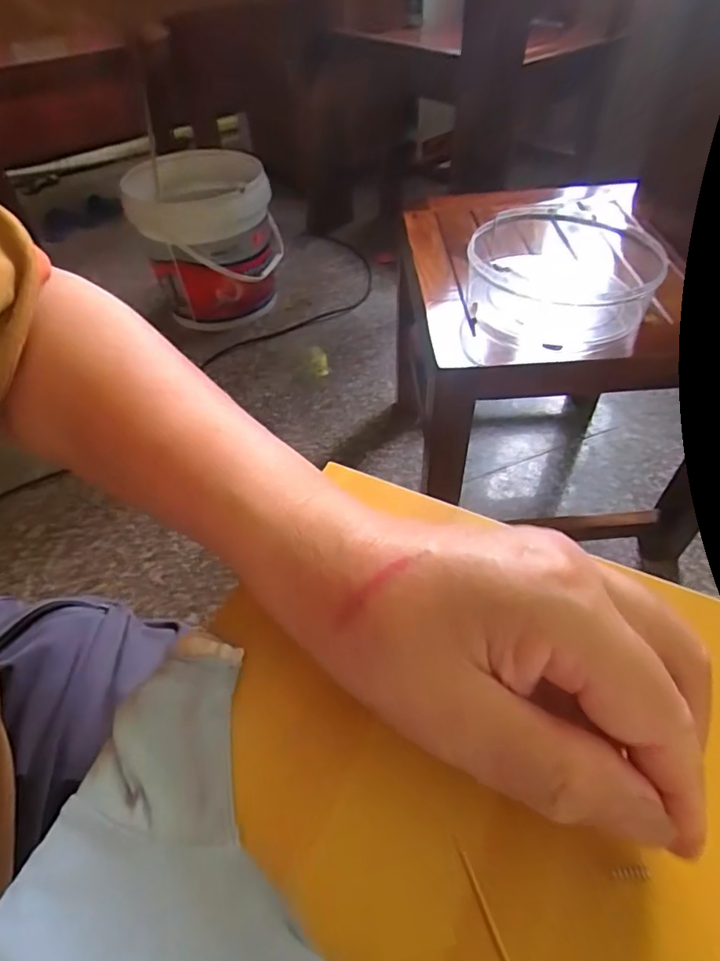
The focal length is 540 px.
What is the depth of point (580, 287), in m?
0.57
